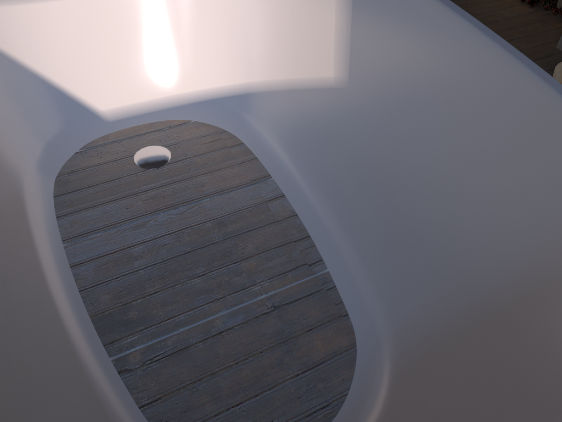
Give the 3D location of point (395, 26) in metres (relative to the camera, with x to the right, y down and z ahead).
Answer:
(0.27, -0.43, 1.13)

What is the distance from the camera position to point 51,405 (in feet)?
2.85

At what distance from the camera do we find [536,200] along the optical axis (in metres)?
0.83

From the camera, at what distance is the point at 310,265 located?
135cm

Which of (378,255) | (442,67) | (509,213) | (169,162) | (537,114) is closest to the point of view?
(537,114)

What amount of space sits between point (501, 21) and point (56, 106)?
2.11m

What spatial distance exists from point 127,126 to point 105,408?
101 centimetres

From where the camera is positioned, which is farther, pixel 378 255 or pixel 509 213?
pixel 378 255

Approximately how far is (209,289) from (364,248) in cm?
42

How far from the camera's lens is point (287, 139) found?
1589 mm

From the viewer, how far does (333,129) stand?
1.40m

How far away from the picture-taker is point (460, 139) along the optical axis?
3.25ft

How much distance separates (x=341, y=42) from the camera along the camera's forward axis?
1.32 metres

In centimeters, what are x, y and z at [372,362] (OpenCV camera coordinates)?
(22, 36, 114)

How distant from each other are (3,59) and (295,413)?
133 centimetres

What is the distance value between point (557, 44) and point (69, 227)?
7.37 feet

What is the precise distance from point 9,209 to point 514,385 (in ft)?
4.09

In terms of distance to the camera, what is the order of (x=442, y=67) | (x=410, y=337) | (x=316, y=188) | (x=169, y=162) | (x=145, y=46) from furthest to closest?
1. (x=145, y=46)
2. (x=169, y=162)
3. (x=316, y=188)
4. (x=410, y=337)
5. (x=442, y=67)

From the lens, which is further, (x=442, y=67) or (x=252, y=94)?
(x=252, y=94)

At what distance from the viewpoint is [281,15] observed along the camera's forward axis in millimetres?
1524

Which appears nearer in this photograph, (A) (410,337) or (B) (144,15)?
(A) (410,337)

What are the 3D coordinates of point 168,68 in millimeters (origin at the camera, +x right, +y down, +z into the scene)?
(-406, -516, 1763)

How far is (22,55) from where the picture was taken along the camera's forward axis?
153cm
